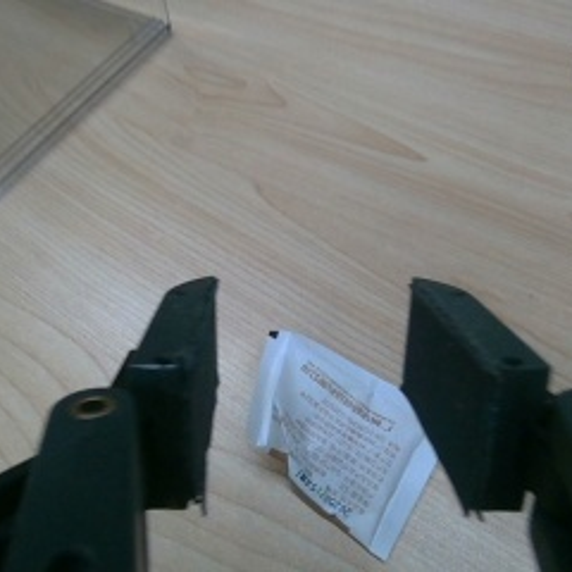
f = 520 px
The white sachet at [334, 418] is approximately 4.5cm in width.
